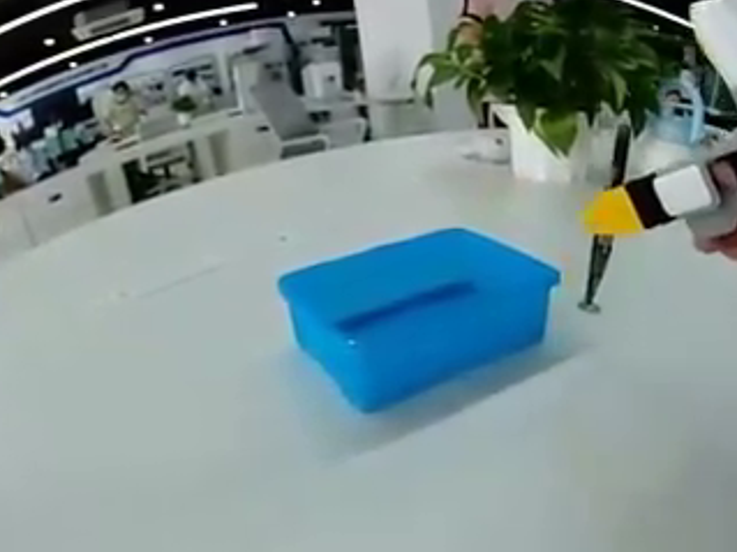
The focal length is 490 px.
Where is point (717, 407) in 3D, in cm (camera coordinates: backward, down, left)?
(-25.6, 6.8, -23.4)

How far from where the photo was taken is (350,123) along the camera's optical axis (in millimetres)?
3169

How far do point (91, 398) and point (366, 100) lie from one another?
3.12m

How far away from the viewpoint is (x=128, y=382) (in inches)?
13.66

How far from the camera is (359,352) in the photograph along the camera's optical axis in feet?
0.85

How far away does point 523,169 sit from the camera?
0.79 m

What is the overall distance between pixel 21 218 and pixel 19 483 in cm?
237.3

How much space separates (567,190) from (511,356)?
47.6 cm

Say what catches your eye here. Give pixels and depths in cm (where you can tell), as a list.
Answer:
- container (444, 352): 29.3 cm
- tweezers (592, 271)
- leafy green potted plant (574, 68): 60.7 cm

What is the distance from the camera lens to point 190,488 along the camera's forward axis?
239 millimetres

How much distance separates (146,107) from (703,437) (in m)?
5.43

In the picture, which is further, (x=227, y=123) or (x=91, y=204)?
(x=227, y=123)

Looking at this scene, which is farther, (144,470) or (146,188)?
(146,188)

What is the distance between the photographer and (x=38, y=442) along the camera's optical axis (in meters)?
0.29

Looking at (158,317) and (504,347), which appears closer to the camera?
(504,347)

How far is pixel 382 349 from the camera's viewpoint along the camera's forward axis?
26.6cm

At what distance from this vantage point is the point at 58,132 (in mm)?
4221

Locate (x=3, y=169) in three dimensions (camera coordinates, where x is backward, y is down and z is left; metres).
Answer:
(-3.819, -1.369, 3.517)
